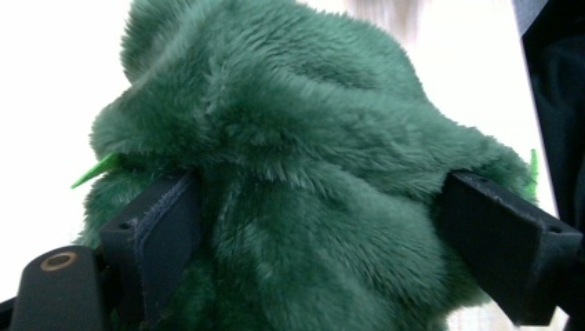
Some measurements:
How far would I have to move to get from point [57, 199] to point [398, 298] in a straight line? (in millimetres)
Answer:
141 millimetres
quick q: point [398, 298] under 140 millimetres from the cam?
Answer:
Yes
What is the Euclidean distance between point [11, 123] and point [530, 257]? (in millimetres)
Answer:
198 millimetres
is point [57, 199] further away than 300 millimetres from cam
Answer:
No
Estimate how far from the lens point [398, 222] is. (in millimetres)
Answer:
84 millimetres
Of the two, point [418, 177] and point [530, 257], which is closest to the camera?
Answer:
Point [530, 257]
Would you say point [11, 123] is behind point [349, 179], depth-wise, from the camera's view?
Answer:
Yes
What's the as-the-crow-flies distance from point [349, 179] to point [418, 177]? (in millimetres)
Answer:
21 millimetres
